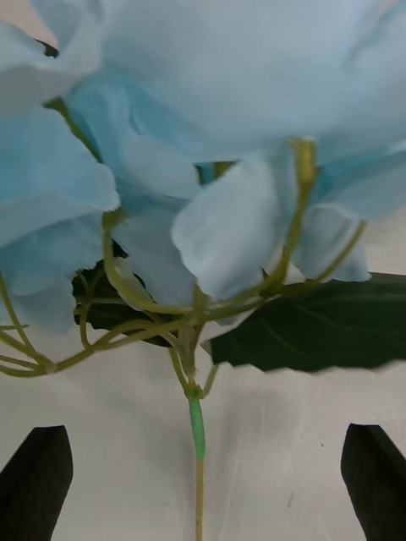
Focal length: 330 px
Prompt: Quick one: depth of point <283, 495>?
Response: Around 14cm.

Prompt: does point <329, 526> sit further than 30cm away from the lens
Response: no

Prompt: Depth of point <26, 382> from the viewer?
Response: Estimated at 14cm.

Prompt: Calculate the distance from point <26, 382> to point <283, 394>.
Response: I get 11cm.

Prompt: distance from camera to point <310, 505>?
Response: It's roughly 13cm from the lens.

